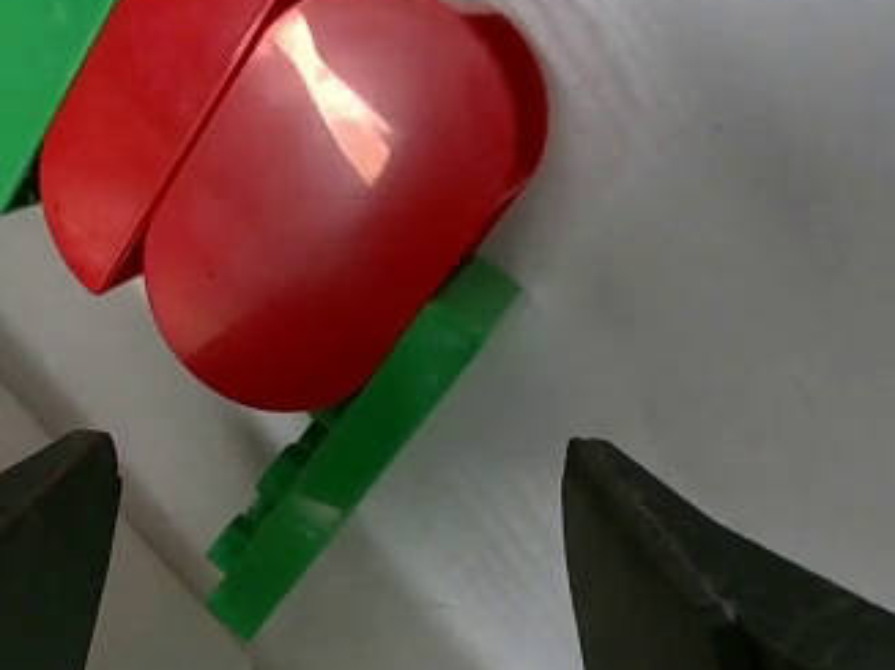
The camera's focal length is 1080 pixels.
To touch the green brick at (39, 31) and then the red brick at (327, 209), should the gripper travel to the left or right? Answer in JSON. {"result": "right"}
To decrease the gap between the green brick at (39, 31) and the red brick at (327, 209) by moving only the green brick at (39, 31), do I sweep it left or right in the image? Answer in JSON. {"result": "right"}
